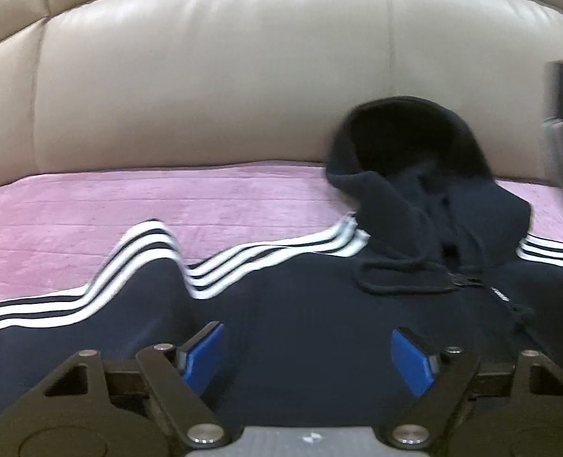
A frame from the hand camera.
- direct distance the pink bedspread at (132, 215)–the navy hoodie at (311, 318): 28.7 centimeters.
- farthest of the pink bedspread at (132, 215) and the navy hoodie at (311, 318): The pink bedspread.
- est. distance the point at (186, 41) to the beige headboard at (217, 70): 7.0 centimeters.
